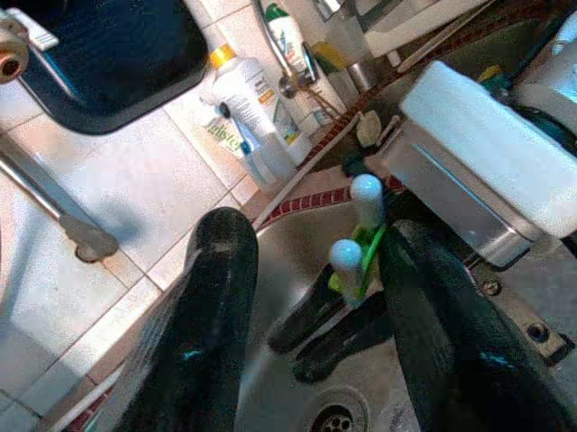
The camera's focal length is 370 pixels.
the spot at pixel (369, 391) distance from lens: 0.389 m
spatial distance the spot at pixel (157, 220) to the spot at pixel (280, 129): 0.246 m
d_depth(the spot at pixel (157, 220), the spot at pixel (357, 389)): 0.127 m
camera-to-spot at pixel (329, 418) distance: 0.390 m
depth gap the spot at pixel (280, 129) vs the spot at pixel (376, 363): 0.193 m
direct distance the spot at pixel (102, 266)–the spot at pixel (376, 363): 0.363 m
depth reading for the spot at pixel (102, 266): 0.471 m
